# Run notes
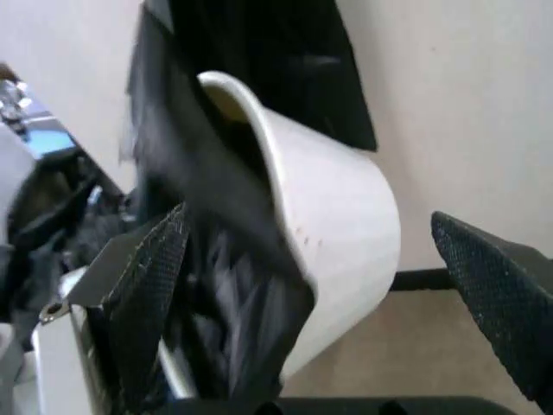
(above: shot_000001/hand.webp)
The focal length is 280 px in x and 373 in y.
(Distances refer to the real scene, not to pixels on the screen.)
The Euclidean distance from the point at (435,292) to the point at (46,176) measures 132.9 cm.
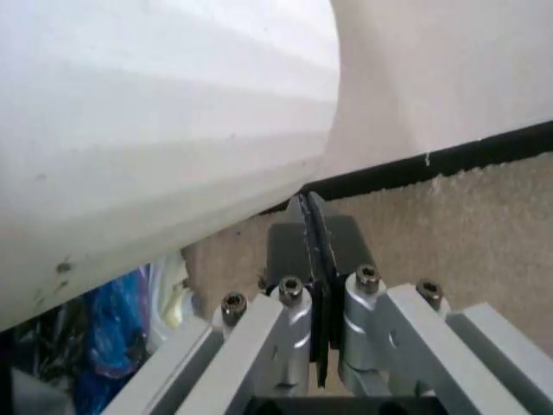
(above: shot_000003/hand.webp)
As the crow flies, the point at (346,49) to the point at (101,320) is 61.3 cm.
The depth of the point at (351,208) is 58.2 cm.
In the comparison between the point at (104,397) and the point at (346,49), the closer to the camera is the point at (346,49).
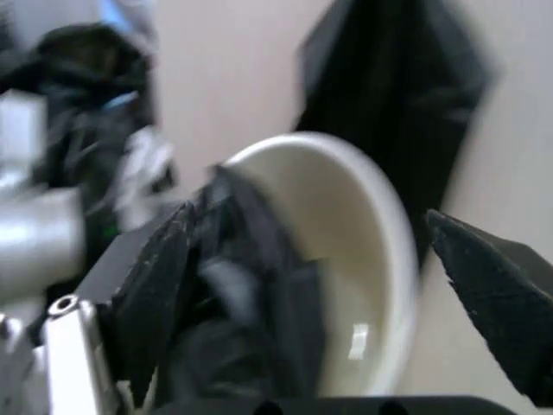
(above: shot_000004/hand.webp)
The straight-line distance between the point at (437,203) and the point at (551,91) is 13.6 cm.
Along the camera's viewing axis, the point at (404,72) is 32.6 cm out.
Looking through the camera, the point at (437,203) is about 33.0 cm away.
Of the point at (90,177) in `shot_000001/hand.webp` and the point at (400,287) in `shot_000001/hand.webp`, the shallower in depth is the point at (400,287) in `shot_000001/hand.webp`.
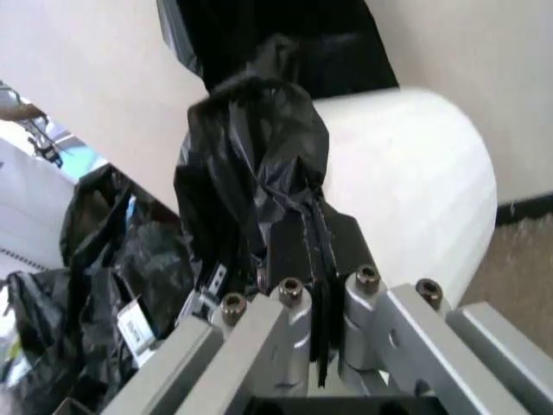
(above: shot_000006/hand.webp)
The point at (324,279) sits 9.9 cm from the camera.
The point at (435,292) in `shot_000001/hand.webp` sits 64.1 cm from the camera.
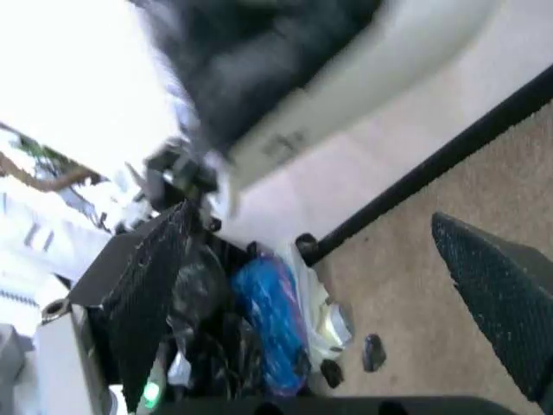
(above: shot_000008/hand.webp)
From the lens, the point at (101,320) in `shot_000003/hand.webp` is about 59.6 cm away.
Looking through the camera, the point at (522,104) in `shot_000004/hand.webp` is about 30.8 cm away.
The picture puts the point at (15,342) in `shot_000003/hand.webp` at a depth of 54.1 cm.
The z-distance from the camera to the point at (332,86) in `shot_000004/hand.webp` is 35.8 cm.
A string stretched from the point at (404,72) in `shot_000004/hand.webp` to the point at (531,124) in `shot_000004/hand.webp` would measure 14.2 cm.
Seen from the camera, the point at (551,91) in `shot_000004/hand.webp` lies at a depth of 29.1 cm.
